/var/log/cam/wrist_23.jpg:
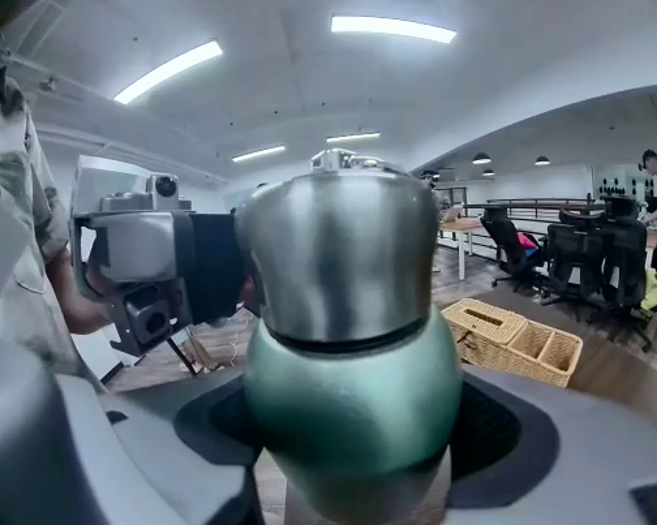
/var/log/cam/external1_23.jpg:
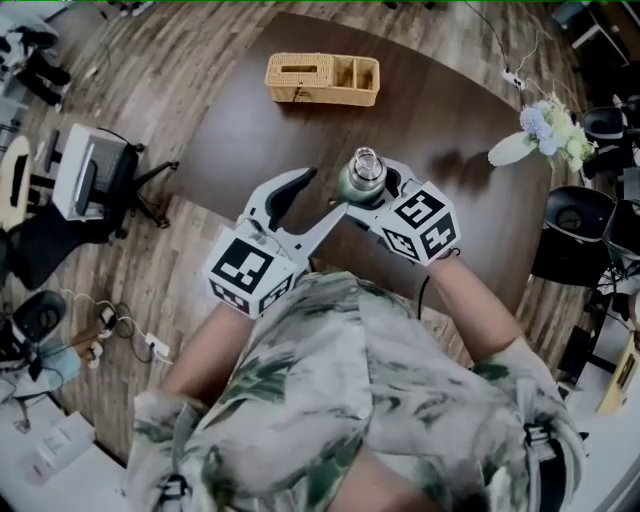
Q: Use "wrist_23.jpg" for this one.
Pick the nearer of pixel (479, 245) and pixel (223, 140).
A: Pixel (479, 245).
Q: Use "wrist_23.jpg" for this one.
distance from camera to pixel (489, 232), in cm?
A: 176 cm.
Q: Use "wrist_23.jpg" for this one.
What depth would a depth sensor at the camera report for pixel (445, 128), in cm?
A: 355 cm.
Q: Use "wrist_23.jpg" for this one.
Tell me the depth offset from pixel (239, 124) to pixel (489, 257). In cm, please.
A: -140 cm.
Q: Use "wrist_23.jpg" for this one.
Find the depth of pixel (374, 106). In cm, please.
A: 434 cm.
